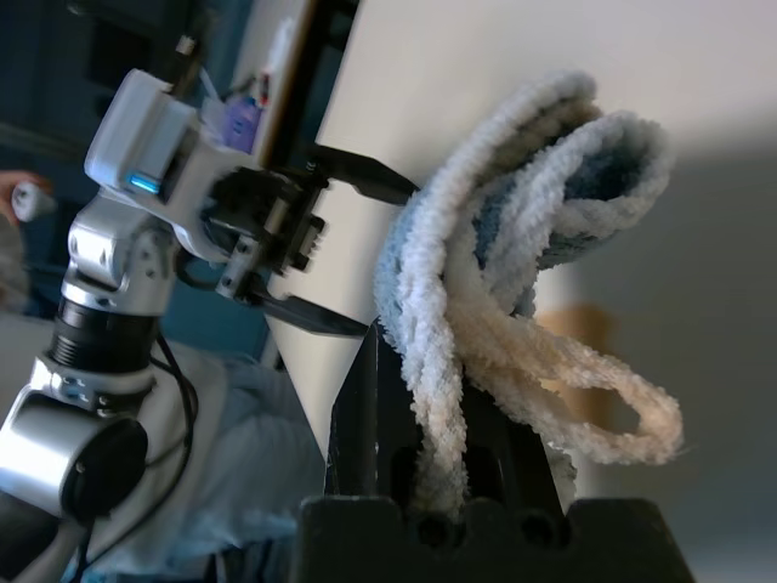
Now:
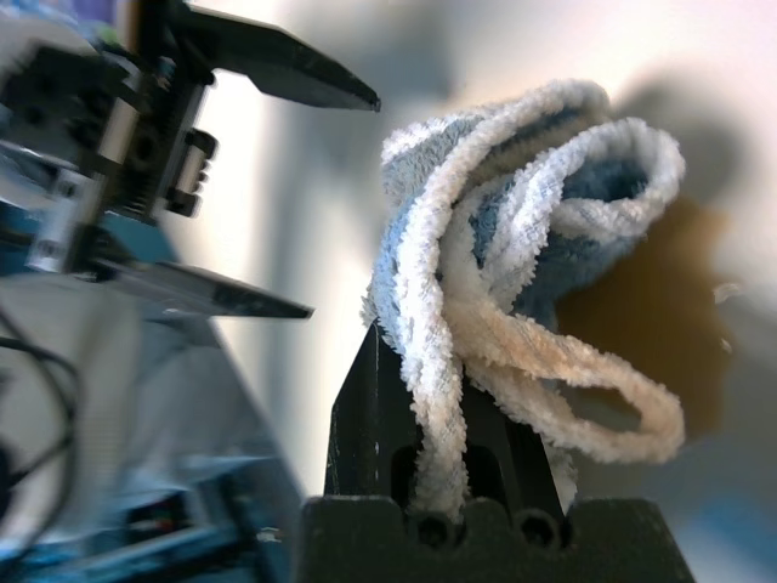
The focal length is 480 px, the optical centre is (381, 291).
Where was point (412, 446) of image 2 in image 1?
on the gripper
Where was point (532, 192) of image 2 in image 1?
moved
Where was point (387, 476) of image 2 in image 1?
on the gripper
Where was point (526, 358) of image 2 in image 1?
moved
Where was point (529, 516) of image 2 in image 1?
on the gripper
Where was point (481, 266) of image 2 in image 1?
moved
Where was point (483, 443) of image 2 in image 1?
on the gripper
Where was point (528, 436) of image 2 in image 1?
on the gripper
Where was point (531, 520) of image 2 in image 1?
on the gripper
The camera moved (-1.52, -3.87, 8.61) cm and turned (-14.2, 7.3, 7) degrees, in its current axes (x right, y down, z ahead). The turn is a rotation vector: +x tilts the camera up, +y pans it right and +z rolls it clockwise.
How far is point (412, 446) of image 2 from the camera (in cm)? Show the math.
In image 1: it moves with the camera, so can't triangulate
Depth ≈ 7.8 cm
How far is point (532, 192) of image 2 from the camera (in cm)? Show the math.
In image 1: it moved, so can't triangulate
Depth ≈ 9.3 cm
